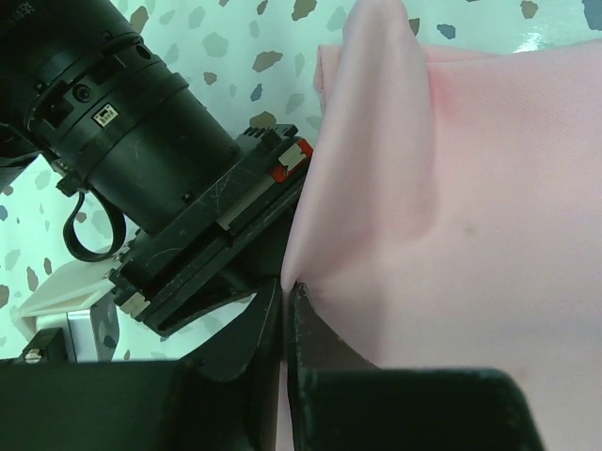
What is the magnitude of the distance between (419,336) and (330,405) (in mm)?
163

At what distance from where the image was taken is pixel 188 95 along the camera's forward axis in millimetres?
144

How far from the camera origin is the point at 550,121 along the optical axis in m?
0.170

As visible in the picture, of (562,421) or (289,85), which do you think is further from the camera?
(289,85)

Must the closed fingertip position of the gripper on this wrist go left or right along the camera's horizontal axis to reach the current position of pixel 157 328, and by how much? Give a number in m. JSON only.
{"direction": "left", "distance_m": 0.053}

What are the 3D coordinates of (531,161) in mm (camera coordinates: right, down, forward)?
(107, -32, 173)

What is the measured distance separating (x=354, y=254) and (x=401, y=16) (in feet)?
0.345

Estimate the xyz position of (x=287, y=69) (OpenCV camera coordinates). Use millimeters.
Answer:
(-12, -100, 230)

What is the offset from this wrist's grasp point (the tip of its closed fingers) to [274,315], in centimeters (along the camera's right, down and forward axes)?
(-0.1, 0.0, -4.3)

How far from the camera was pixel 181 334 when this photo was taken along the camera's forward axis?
253mm

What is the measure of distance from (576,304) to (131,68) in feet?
0.691

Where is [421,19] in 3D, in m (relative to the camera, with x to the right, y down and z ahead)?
(0.065, -0.119, 0.206)

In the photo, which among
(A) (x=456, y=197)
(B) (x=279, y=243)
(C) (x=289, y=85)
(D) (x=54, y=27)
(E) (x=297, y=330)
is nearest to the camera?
(E) (x=297, y=330)

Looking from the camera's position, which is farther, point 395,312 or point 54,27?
point 395,312

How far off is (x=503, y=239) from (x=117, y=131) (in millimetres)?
173

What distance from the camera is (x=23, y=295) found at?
0.977 ft

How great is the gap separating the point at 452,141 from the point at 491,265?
0.209 ft

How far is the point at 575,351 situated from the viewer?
16.6cm

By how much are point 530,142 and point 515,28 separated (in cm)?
6.8

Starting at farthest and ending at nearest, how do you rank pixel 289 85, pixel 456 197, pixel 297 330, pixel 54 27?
pixel 289 85, pixel 456 197, pixel 54 27, pixel 297 330

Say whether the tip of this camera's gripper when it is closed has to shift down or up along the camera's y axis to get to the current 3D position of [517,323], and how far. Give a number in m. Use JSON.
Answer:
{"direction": "down", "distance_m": 0.021}

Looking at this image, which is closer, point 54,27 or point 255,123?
point 54,27

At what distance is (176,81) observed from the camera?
14.0cm

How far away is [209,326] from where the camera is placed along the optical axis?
246 millimetres

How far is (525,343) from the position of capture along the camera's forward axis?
17.1 cm

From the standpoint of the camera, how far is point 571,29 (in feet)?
0.605

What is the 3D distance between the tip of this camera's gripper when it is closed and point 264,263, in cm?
2.0
